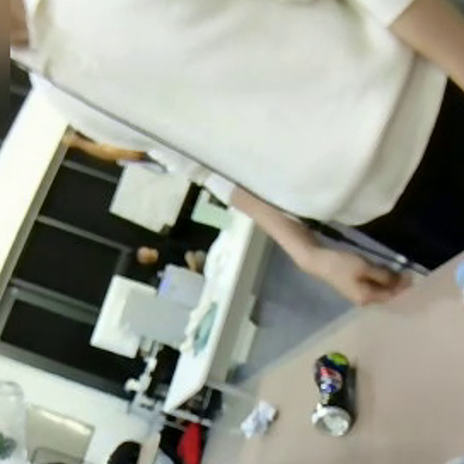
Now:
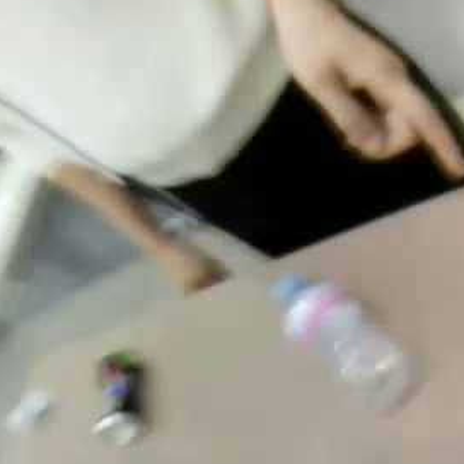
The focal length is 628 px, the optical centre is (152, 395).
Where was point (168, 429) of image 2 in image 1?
[372, 415]
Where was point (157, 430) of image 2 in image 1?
[363, 418]
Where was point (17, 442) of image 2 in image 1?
[247, 448]
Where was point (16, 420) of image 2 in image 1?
[246, 428]
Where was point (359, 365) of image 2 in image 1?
out of view
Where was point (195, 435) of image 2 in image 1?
[399, 420]
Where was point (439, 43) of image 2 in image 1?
out of view
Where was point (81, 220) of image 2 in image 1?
hidden
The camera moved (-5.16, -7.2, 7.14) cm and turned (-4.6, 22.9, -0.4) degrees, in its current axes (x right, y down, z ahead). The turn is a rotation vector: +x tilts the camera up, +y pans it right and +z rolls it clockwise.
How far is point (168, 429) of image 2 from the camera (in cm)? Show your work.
Same point in image 1: (372, 415)
Lens distortion: too large to triangulate
Estimated depth ≈ 72.3 cm
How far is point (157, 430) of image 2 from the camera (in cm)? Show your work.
Same point in image 1: (363, 418)
Lens distortion: too large to triangulate
Estimated depth ≈ 74.0 cm
